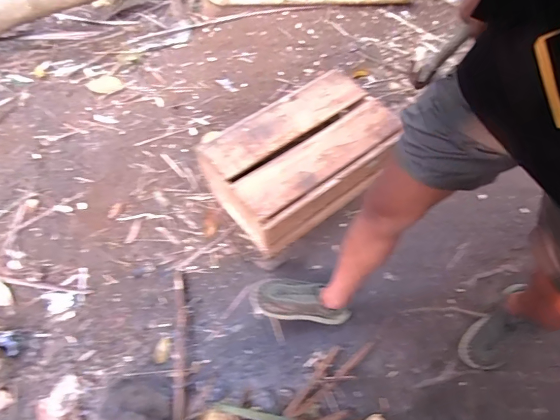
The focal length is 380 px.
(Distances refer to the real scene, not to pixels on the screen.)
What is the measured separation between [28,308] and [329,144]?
957 millimetres

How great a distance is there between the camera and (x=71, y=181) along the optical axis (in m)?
1.319

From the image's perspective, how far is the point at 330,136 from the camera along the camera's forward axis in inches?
44.62

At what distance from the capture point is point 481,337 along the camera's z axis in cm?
95.8

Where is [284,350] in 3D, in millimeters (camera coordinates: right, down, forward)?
(13, 373, 987)

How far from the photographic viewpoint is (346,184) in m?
1.185

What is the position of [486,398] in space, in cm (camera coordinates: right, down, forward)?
(52.6, 48.0, 91.3)

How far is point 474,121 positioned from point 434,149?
0.221ft

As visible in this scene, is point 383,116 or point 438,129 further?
point 383,116

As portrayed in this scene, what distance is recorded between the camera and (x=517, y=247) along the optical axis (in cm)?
111.2

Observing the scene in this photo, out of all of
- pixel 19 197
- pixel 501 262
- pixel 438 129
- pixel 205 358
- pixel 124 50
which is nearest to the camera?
pixel 438 129

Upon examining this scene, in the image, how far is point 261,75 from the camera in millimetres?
1584

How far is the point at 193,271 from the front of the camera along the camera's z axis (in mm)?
1130

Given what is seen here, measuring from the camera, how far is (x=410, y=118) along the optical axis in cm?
60.6

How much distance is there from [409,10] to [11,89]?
5.714 feet

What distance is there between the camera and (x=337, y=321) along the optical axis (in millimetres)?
1001

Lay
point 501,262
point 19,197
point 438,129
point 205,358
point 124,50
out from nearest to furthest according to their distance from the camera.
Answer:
point 438,129, point 205,358, point 501,262, point 19,197, point 124,50

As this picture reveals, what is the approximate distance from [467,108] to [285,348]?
73.6cm

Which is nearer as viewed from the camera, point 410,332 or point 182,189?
point 410,332

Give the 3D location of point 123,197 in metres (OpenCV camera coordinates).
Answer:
(-0.511, -0.040, 1.277)

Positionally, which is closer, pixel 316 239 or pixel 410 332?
pixel 410 332

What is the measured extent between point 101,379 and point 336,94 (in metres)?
1.045

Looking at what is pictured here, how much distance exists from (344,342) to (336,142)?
56.9 cm
